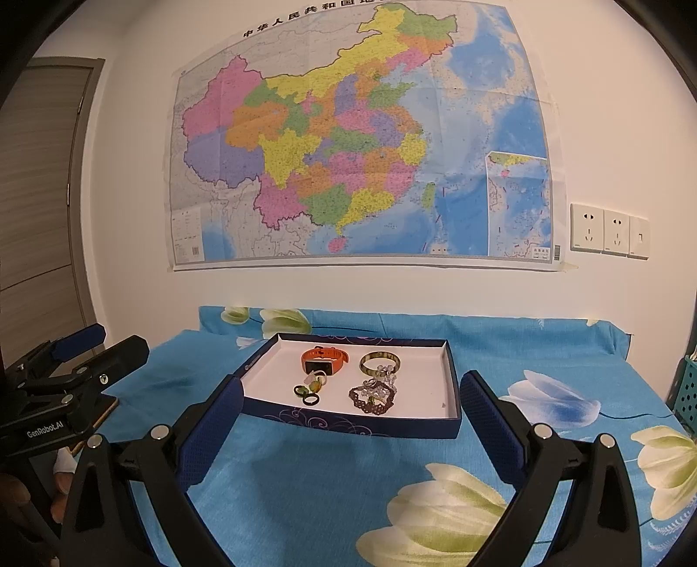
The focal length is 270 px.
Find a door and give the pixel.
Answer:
[39, 196]

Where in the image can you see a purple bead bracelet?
(375, 399)

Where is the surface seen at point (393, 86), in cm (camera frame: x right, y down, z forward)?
(7.9, -39.4, 36.7)

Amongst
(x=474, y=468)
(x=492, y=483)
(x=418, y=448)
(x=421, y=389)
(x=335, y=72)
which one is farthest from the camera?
(x=335, y=72)

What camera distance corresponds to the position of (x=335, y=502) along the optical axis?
0.185 metres

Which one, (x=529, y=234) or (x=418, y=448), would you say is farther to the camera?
(x=529, y=234)

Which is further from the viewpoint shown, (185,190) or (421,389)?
(185,190)

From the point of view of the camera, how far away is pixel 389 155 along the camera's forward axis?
16.23 inches

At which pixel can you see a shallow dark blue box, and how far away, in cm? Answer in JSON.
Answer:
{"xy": [349, 425], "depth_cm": 26.6}

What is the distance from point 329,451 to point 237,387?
0.626 feet

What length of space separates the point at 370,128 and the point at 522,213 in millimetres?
309

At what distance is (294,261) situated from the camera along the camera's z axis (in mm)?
525

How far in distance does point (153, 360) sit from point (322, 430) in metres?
0.379

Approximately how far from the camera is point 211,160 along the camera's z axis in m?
0.511

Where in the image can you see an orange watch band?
[325, 360]

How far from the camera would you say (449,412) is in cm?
28.5

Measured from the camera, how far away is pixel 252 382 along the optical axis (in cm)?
36.8

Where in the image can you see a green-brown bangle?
(379, 363)

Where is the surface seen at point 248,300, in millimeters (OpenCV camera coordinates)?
(-236, -4, 586)

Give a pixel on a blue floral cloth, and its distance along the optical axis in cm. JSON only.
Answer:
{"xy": [340, 480], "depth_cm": 21.0}

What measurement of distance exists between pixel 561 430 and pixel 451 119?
19.51 inches

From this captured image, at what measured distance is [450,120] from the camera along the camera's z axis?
0.364 metres

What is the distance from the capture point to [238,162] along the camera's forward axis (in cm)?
49.5
